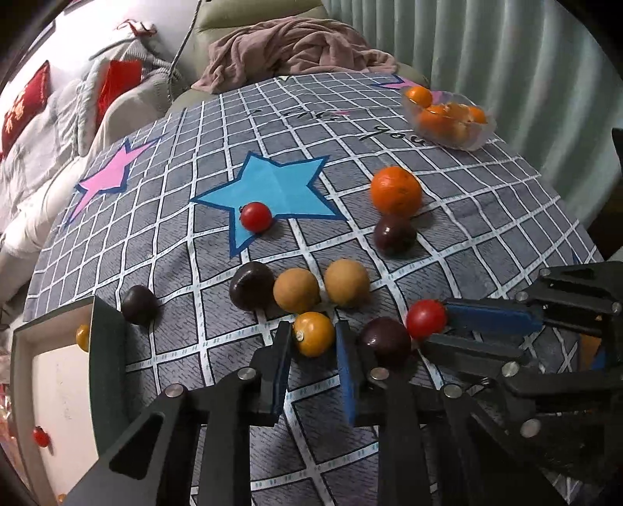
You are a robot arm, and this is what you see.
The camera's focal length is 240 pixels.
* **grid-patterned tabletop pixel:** (x=467, y=234)
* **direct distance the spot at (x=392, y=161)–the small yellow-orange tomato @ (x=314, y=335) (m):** 0.181
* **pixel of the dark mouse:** dark mouse not visible
